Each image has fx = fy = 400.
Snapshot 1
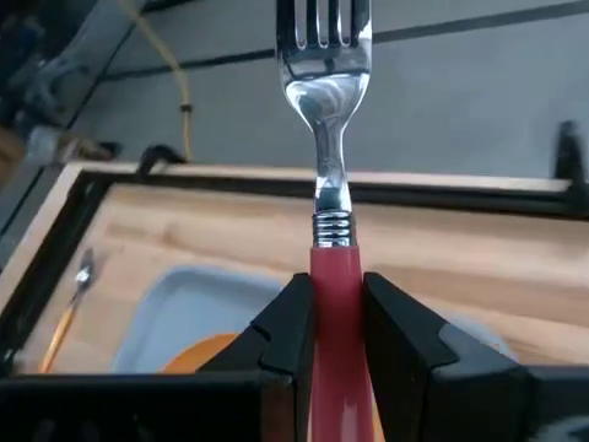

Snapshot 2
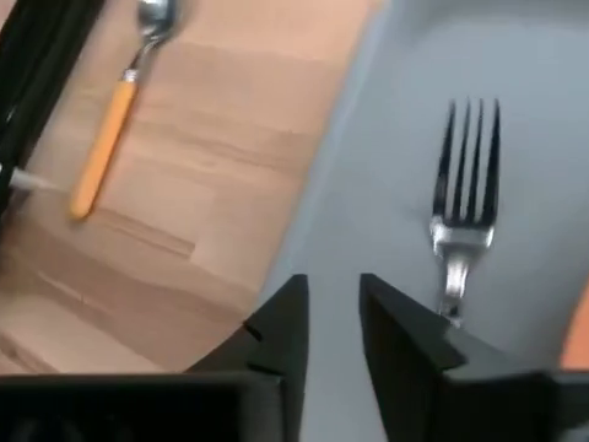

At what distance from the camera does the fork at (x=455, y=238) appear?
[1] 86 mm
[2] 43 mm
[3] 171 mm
[3]
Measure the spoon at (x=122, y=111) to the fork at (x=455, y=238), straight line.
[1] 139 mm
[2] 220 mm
[2]
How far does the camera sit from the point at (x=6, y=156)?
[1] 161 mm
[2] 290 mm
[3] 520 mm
[2]
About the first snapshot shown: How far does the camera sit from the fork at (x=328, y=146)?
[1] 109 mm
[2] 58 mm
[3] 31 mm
[1]
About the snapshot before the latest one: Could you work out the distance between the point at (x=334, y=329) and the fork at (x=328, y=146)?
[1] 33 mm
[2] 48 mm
[2]
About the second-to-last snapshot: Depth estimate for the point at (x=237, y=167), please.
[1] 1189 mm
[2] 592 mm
[2]
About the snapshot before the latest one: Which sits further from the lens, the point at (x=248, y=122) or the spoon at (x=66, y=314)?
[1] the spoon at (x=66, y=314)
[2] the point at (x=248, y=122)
[2]
